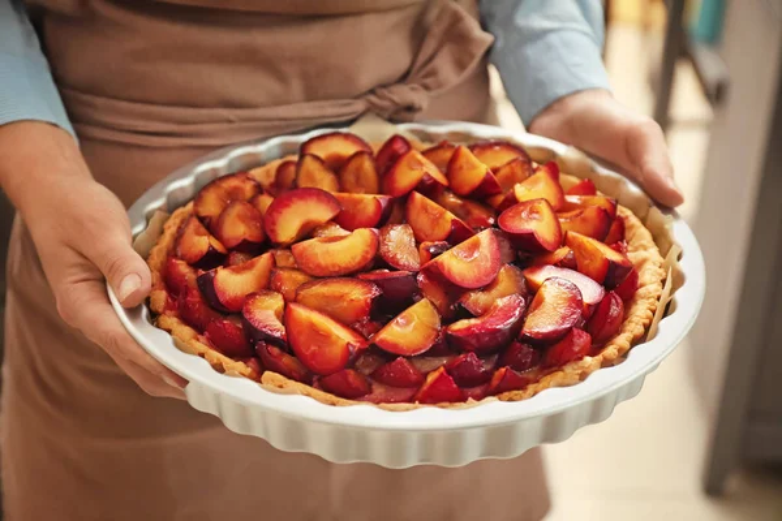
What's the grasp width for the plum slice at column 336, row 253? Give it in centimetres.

Somewhere near 2.0 centimetres.

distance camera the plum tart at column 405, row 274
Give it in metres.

0.754 metres from the camera.

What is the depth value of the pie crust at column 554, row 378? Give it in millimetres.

The camera is 722 millimetres from the pie crust at column 554, row 378.

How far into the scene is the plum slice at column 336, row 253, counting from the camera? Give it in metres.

Around 0.775 metres.

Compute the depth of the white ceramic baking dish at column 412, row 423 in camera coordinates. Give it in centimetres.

It's roughly 68.0 centimetres from the lens.

